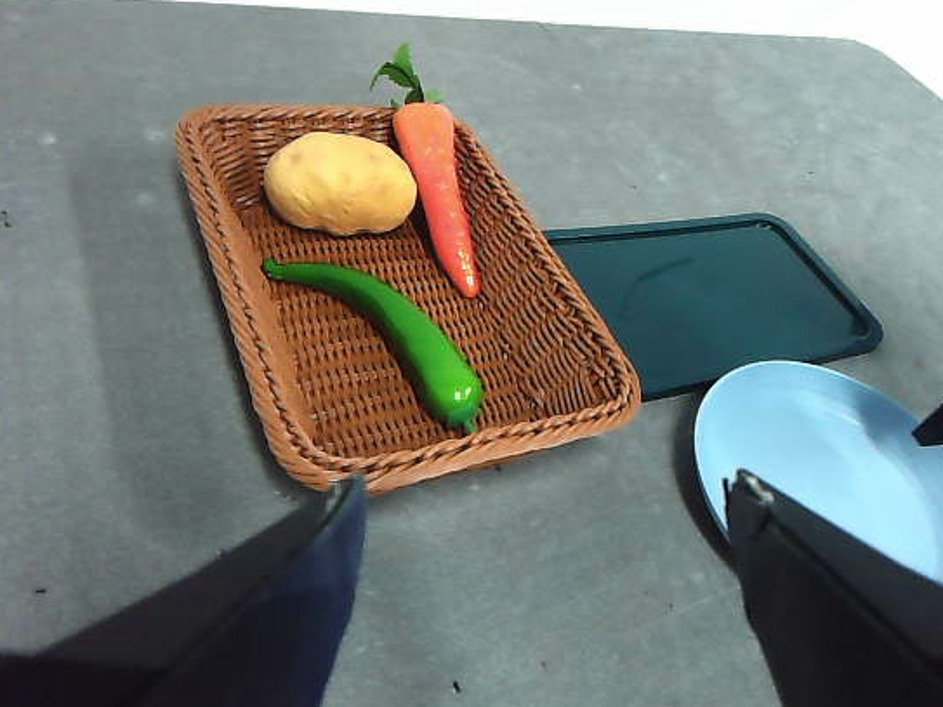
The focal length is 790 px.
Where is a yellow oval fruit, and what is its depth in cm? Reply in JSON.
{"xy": [341, 183], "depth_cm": 47.7}
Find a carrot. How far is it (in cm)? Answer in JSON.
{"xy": [422, 120], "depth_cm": 52.0}
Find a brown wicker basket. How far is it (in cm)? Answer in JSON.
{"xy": [337, 407], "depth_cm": 42.2}
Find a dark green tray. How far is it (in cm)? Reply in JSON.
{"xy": [707, 296], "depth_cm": 60.6}
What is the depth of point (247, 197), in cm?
50.6
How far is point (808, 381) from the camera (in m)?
0.550
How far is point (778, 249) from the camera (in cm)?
68.1
